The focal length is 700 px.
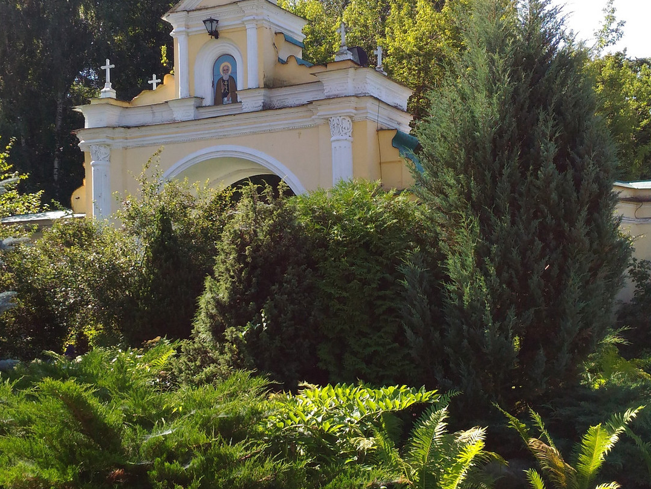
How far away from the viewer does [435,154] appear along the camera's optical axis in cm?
558

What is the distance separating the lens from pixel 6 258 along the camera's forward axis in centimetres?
755

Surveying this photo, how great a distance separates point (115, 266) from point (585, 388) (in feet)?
15.4

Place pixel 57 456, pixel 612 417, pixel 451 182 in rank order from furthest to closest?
pixel 451 182 → pixel 612 417 → pixel 57 456

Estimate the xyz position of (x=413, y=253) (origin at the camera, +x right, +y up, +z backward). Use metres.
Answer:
(0.68, -0.07, -5.44)

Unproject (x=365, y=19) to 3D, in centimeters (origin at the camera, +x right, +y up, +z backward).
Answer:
(136, 756, -2364)

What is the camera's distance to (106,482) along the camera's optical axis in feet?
11.5

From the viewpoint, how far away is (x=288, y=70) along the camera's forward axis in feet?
42.5

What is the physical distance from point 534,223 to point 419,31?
16180 millimetres

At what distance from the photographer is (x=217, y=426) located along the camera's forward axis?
3781 mm

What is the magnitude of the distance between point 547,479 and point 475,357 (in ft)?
3.10

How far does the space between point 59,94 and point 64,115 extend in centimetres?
92

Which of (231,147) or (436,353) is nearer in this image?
(436,353)

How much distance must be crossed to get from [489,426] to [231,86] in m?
10.0

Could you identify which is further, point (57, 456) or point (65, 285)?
point (65, 285)

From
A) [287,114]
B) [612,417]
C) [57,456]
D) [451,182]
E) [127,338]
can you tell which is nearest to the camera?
[57,456]

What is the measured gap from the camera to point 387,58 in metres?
20.9

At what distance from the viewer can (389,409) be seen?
164 inches

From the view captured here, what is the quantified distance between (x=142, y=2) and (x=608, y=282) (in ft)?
73.5

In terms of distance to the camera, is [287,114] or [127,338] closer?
[127,338]

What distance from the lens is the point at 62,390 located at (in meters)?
3.43

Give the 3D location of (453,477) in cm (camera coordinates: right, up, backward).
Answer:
(66, -120, -364)

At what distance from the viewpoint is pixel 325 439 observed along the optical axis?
414 cm
